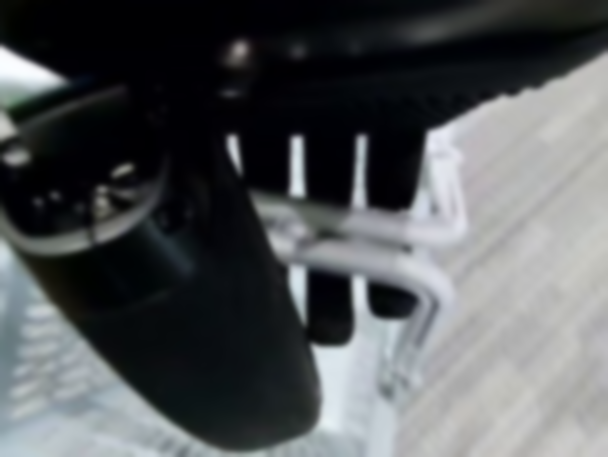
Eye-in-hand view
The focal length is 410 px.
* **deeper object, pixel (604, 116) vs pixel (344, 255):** pixel (604, 116)
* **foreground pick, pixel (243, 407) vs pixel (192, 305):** pixel (192, 305)
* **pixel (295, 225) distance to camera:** 10.5 centimetres
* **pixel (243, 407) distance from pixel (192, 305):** 3.4 centimetres
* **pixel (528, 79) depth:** 6.4 centimetres
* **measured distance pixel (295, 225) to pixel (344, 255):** 1.5 centimetres
